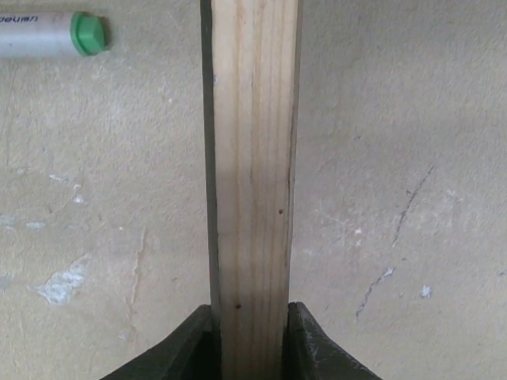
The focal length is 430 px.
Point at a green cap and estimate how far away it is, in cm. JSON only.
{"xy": [86, 26], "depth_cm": 13.1}
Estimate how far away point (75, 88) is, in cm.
14.6
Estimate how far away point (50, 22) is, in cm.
12.8
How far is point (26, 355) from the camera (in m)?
0.190
